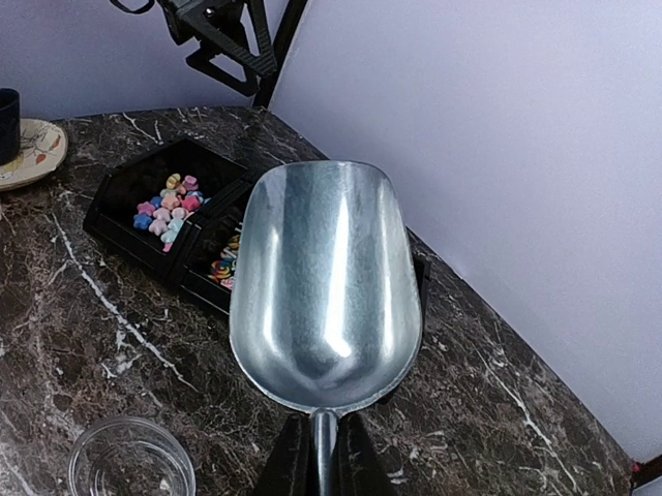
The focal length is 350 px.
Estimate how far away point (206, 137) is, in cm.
60.1
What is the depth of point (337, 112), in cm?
70.9
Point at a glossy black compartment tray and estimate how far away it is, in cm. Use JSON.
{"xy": [134, 181], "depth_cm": 36.6}
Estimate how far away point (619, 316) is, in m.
0.420
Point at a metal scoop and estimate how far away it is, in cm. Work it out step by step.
Position in the image: (325, 307)
Edges: (231, 328), (420, 328)
Span in pixels = 420 − 231 = 189 px
Real span ≈ 5.8 cm
Depth = focal length × real span / span in pixels = 350 × 5.8 / 189 = 10.7 cm
